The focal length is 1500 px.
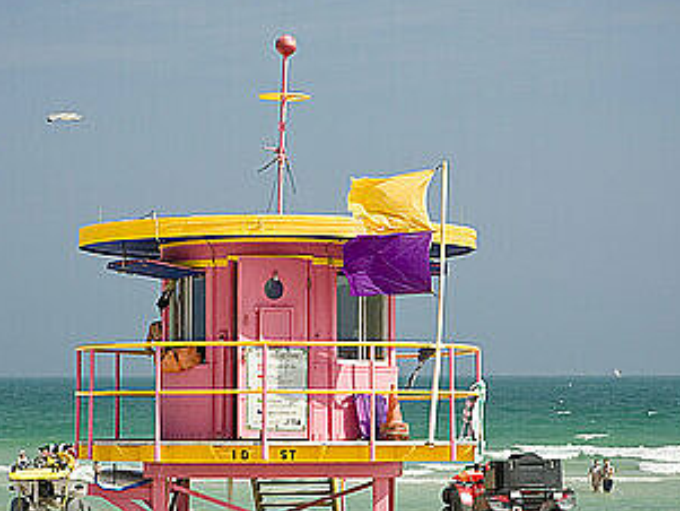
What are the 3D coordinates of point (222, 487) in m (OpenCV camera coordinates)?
(-3.69, 7.28, 46.94)

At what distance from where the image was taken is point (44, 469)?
99.8 feet

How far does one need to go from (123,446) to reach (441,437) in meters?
4.12

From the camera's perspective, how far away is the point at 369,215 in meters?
18.7

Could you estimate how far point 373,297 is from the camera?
19.9 meters

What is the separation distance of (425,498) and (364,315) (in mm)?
24983

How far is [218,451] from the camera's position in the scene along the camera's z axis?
1821 centimetres

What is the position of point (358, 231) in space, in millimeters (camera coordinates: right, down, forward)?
(225, -296, 18847)

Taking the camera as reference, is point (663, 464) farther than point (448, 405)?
Yes

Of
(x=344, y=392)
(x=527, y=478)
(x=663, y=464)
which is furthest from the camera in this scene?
(x=663, y=464)

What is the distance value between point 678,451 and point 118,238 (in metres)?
59.2

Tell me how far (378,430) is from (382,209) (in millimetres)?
3025

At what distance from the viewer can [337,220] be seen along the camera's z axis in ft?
61.8

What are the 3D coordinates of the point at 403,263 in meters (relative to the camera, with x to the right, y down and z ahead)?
(0.78, 0.10, 18.53)

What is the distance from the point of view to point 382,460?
1855 cm

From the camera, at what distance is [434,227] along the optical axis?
19024 millimetres

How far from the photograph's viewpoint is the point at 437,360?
60.9 ft

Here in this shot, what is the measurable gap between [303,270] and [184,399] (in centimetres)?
231

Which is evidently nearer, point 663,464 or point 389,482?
point 389,482

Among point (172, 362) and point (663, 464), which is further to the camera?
point (663, 464)

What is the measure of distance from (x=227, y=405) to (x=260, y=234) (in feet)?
7.65

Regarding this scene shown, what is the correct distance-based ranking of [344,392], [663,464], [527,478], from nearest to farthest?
1. [344,392]
2. [527,478]
3. [663,464]

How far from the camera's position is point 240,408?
61.7 feet
